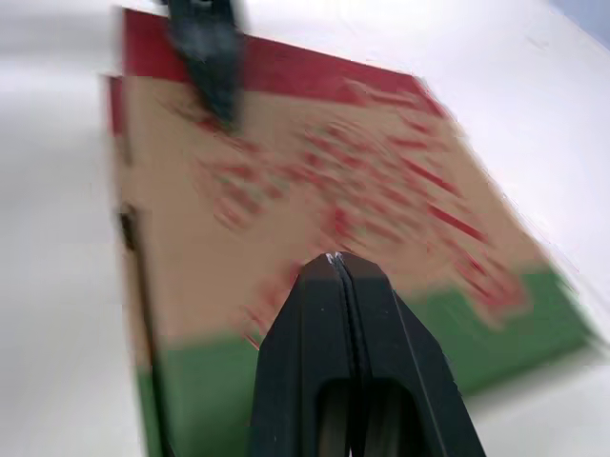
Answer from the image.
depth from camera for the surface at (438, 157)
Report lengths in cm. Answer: about 24.4 centimeters
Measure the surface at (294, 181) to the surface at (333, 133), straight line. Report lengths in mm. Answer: about 50 millimeters
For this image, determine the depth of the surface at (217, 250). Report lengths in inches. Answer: about 5.5 inches
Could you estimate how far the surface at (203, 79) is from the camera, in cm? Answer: about 15.9 centimeters
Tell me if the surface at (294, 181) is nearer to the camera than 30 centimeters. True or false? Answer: true
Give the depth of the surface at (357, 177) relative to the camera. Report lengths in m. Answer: about 0.197 meters
